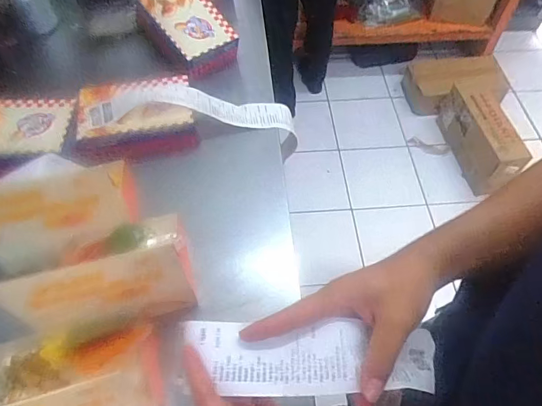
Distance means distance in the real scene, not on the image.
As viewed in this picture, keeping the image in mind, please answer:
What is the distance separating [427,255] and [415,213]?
4.301 feet

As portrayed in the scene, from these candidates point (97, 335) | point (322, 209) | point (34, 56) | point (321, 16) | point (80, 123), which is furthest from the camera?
point (321, 16)

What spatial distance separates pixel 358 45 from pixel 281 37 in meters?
0.399

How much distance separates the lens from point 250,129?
2.155 ft

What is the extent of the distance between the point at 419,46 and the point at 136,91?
1.586 m

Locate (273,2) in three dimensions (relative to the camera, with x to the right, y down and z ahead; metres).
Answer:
(0.010, -0.740, 1.502)

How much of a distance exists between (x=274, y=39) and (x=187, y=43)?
1.040 m

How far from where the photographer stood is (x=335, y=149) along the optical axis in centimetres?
171.4

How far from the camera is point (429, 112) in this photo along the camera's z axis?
5.934 feet

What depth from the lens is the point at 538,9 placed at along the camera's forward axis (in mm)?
2080

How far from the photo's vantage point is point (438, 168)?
1.660m

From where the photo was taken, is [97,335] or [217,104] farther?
[217,104]

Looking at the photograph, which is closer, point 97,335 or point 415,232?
point 97,335

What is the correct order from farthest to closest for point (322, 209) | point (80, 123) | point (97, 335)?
point (322, 209)
point (80, 123)
point (97, 335)

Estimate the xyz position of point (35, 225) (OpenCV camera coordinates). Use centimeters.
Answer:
(-27.1, 2.6, 46.9)

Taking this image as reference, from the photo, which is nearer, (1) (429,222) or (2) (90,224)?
(2) (90,224)

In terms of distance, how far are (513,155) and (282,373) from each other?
143.5cm

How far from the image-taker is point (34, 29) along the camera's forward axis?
729mm

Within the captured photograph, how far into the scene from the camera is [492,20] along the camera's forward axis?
1.739 m

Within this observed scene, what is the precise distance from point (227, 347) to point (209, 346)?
1.4cm

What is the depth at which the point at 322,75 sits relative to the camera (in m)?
1.786

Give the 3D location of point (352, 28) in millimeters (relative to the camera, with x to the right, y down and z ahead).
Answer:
(355, -762, 1777)

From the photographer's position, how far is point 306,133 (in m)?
1.721
